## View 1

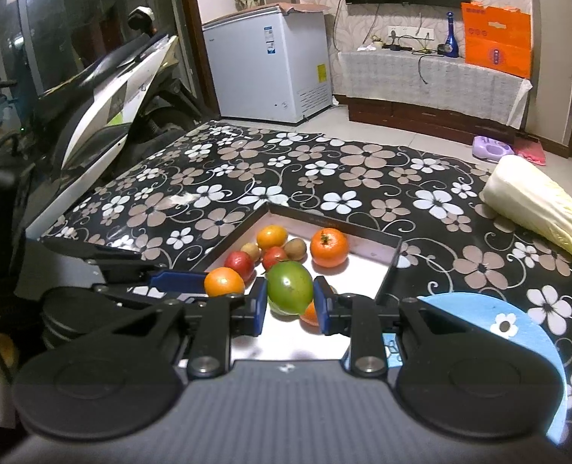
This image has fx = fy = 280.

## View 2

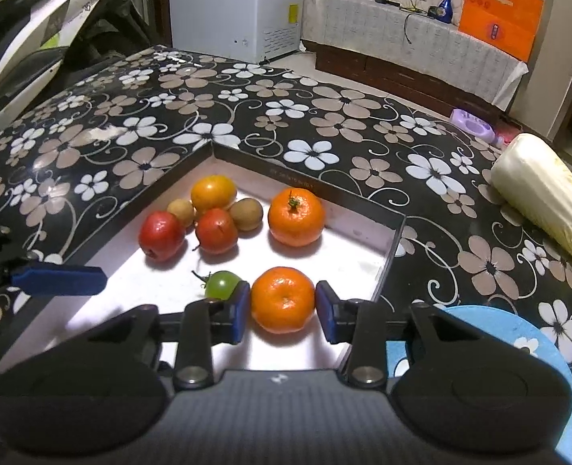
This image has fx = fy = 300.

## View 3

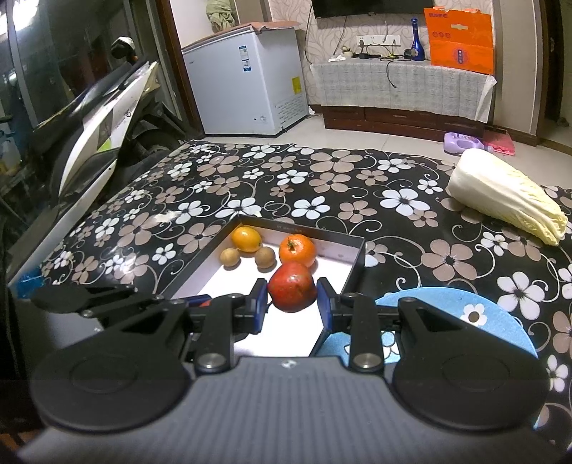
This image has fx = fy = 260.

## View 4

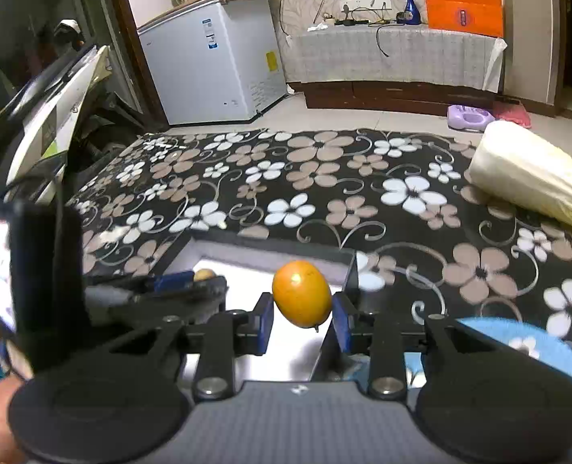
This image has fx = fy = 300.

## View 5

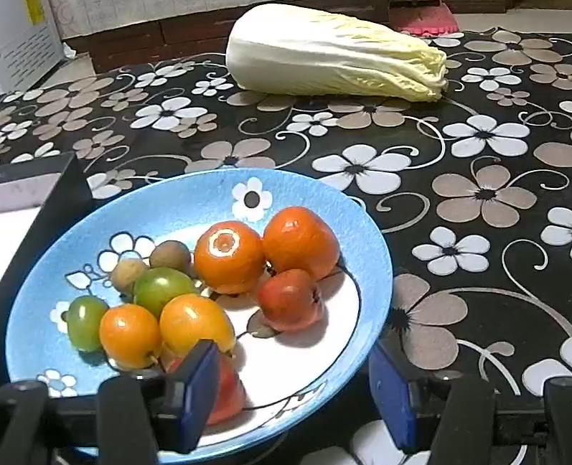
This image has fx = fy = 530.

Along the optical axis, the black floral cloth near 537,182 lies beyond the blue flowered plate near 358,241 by 6.3 centimetres.
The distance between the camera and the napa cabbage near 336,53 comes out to 44.7 centimetres.
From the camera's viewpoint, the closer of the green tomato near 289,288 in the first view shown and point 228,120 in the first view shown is the green tomato near 289,288 in the first view shown.
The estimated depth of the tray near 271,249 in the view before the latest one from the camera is 25.7 centimetres.
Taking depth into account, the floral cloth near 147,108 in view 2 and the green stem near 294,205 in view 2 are 30.8 centimetres apart.
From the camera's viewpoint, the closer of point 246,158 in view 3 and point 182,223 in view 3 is point 182,223 in view 3.
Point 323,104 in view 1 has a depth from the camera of 207.2 centimetres.
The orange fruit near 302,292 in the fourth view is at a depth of 13.6 centimetres.
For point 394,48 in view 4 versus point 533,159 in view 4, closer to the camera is point 533,159 in view 4.
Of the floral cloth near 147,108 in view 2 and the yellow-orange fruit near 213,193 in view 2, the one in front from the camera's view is the yellow-orange fruit.
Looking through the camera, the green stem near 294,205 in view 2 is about 20.2 centimetres away.
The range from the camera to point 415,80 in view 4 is 136.9 centimetres.
